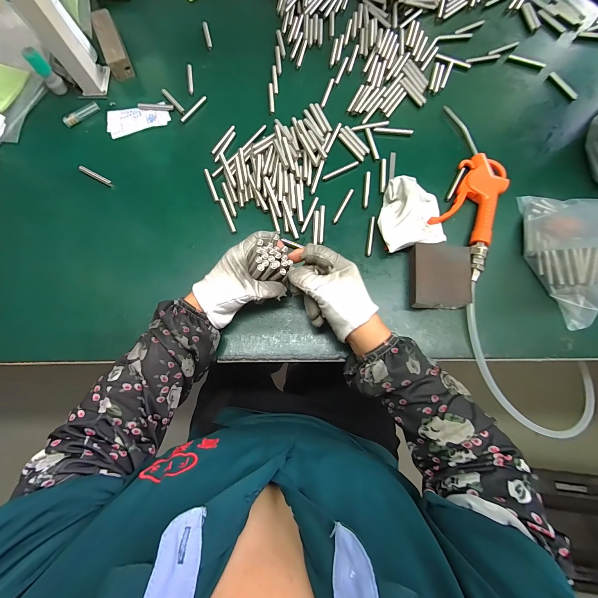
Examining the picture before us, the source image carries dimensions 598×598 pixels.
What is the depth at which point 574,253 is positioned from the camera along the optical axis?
36.6 centimetres

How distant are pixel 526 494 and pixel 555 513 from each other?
47.63 inches

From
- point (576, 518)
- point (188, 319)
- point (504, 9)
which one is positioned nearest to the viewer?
point (188, 319)

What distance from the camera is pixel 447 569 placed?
0.601 ft

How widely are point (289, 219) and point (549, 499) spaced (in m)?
1.334

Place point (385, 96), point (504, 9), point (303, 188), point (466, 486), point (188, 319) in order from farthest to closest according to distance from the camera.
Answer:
point (504, 9), point (385, 96), point (303, 188), point (188, 319), point (466, 486)

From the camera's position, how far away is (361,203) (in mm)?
418

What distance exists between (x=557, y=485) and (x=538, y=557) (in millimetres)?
1166

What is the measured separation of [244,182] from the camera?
42.4cm

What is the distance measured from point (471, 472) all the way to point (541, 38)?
0.700m

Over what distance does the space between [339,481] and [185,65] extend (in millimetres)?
645

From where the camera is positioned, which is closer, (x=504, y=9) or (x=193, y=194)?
(x=193, y=194)

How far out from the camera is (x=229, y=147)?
17.62 inches

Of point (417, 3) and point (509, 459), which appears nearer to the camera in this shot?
point (509, 459)

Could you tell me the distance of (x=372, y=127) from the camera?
1.483 feet

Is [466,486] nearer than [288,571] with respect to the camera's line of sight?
No

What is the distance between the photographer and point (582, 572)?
1025 mm

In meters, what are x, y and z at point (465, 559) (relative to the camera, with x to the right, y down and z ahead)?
(0.109, 0.170, 0.190)

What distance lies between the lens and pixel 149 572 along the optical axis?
0.146 meters

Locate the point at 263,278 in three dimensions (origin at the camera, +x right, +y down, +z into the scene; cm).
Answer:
(-4.1, -2.4, 33.6)

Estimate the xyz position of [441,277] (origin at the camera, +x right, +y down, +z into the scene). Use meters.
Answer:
(0.182, -0.028, 0.372)

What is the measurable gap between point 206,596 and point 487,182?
510 millimetres

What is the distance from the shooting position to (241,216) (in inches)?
16.44
